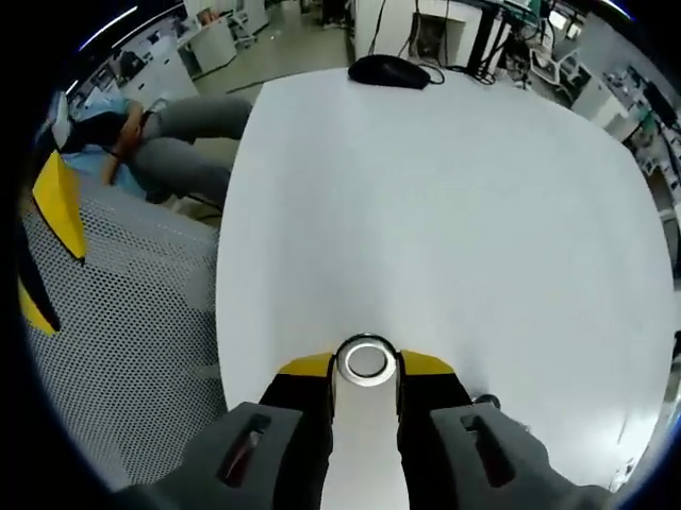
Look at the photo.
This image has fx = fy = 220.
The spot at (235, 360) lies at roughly 0.15 metres from the camera.
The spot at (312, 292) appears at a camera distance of 0.16 metres.
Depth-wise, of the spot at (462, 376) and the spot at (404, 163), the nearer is the spot at (462, 376).
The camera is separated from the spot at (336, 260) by 0.17 metres.
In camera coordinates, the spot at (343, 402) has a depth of 0.14 metres.
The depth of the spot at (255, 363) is 0.15 metres.
